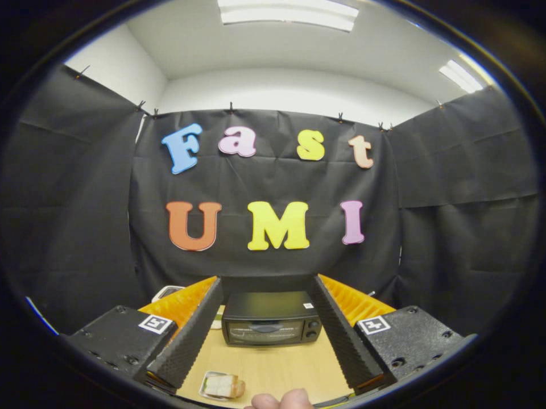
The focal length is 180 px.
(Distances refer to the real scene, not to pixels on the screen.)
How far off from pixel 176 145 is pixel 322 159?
3.071ft

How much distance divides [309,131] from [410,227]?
105.1 cm

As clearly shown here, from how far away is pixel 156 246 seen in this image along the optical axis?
856 mm

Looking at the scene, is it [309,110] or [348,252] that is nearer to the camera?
[348,252]

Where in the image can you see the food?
[223, 387]

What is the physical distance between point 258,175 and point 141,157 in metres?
0.784

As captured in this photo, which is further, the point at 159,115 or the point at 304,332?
the point at 159,115

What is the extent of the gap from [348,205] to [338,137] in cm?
56.6

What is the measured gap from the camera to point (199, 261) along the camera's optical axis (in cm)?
90.4

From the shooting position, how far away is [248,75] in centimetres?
128.2

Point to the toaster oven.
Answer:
(271,319)

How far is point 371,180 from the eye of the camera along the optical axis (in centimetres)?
110.3

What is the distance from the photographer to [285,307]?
56.6cm

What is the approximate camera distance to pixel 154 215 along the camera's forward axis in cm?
89.1

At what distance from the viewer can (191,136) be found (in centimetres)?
100.2

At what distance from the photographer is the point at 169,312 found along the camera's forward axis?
76 mm

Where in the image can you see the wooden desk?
(293, 366)

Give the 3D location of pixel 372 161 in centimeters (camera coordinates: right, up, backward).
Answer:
(71.4, 36.1, -114.5)

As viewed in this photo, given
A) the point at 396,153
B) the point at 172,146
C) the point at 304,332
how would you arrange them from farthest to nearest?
the point at 396,153 → the point at 172,146 → the point at 304,332

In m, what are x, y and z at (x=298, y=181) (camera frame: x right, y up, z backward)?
(0.152, 0.156, -1.066)
